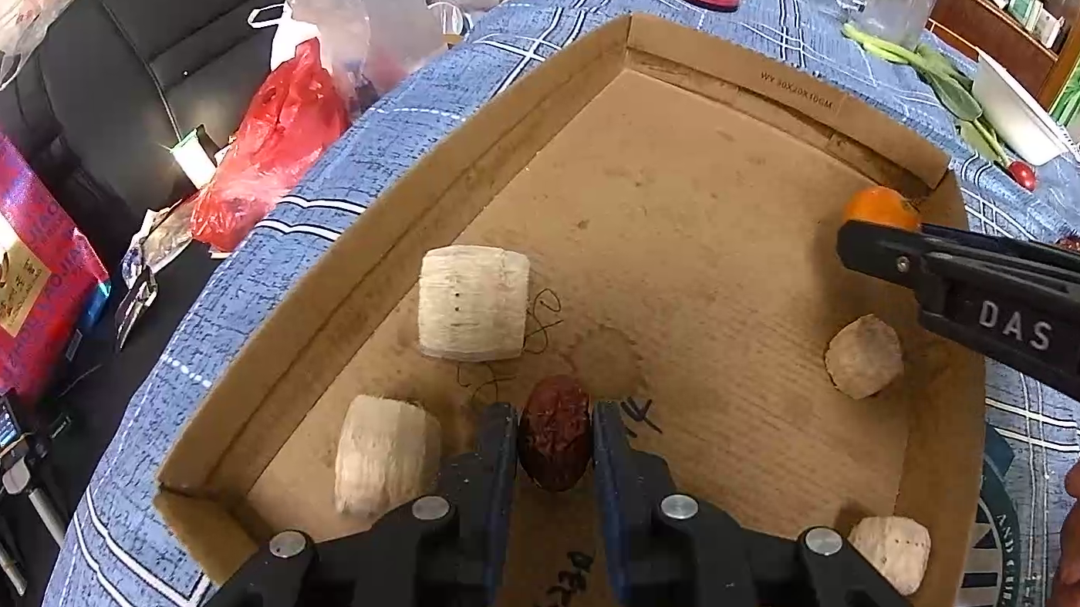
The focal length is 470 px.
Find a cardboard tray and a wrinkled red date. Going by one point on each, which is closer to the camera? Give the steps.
Cardboard tray: pixel (674, 177), depth ≈ 20.3 cm
Wrinkled red date: pixel (555, 431), depth ≈ 11.3 cm
Comparison: 11.3 < 20.3
Closer: wrinkled red date
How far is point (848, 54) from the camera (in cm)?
32.4
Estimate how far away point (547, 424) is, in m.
0.114
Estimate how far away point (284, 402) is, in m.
0.123
